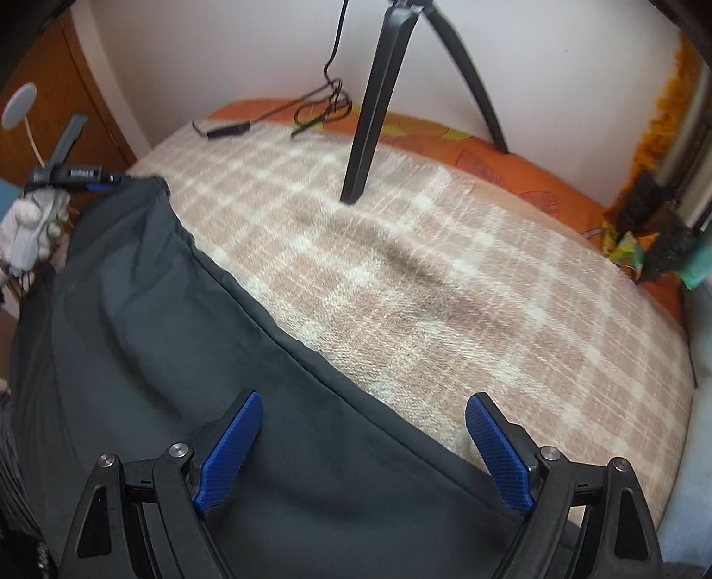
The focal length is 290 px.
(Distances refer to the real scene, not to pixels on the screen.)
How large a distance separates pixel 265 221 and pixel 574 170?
0.26 m

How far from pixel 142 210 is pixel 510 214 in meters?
0.32

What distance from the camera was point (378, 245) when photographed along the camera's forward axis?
0.17m

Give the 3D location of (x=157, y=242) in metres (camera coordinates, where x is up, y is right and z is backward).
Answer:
(0.041, -0.161, -0.190)

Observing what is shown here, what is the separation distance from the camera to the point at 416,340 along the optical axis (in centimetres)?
13.7

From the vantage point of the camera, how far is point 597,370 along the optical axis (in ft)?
0.38

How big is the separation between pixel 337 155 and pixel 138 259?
185 mm

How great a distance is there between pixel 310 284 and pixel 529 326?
0.12 meters

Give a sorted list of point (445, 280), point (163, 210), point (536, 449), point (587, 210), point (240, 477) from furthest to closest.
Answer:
1. point (163, 210)
2. point (587, 210)
3. point (445, 280)
4. point (240, 477)
5. point (536, 449)

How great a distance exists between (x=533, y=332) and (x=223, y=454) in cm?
15.3

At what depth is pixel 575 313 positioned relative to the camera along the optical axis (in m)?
0.13

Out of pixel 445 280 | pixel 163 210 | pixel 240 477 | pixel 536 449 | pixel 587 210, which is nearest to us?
pixel 536 449

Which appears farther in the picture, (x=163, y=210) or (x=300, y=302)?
(x=163, y=210)

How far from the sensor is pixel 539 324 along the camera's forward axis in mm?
134

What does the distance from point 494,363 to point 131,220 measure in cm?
31.0

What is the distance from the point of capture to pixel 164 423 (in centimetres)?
11.5

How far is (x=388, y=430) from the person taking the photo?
0.11 m

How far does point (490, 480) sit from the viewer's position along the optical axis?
3.75 inches

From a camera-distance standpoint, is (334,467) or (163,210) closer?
(334,467)

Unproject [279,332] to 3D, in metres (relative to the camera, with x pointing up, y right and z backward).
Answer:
(-0.022, -0.039, -0.143)

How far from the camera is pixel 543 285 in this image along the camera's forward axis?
145 mm

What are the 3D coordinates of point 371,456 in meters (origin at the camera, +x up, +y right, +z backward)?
(-0.071, 0.006, -0.107)

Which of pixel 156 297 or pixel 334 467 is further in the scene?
pixel 156 297
